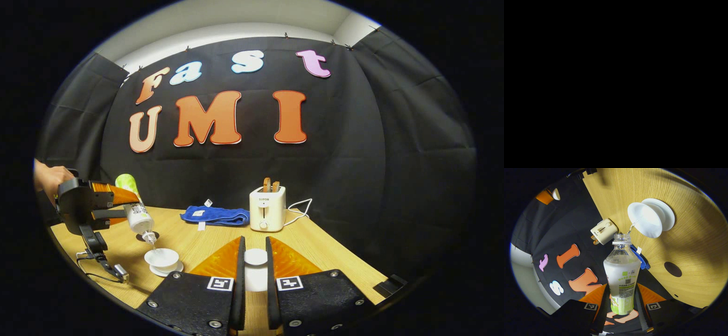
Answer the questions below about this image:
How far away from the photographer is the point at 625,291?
9.7 centimetres

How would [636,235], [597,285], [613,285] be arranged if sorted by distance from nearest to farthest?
[613,285] < [636,235] < [597,285]

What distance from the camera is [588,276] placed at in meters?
0.546

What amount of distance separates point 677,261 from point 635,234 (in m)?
0.221

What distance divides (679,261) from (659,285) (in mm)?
437

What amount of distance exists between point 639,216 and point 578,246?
0.630m

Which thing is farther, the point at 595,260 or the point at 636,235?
the point at 595,260

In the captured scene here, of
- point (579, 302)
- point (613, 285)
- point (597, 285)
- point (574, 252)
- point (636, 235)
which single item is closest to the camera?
point (579, 302)

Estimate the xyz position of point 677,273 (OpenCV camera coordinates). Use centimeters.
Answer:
(25.2, 10.0, 21.7)

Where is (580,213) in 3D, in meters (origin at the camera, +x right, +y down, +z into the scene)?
(-0.331, -0.398, 0.535)

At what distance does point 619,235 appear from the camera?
9.8 cm

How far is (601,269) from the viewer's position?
566 mm

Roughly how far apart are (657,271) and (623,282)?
413 millimetres

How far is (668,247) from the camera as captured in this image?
19.0cm

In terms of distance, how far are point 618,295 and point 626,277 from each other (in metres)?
0.045

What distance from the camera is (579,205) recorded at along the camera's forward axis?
0.502m

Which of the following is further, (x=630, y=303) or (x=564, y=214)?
(x=564, y=214)

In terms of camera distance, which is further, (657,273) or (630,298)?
(657,273)

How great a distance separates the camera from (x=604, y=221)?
0.446m

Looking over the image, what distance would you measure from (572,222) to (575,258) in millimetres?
370

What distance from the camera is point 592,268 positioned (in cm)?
57.2

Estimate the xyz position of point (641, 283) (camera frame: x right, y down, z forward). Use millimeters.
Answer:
(192, 273, 505)

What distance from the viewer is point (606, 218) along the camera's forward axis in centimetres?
48.9
